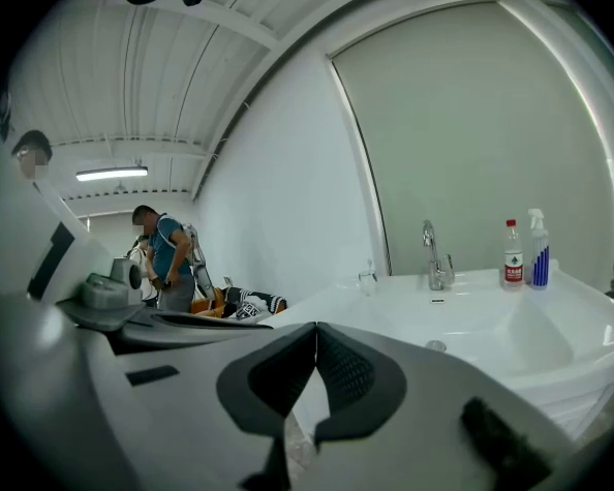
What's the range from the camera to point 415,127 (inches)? 23.9 inches
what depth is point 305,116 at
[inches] 35.2 inches
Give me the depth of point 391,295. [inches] 21.8 inches
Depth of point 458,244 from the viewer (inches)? 21.9 inches
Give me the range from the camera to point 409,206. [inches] 27.6 inches
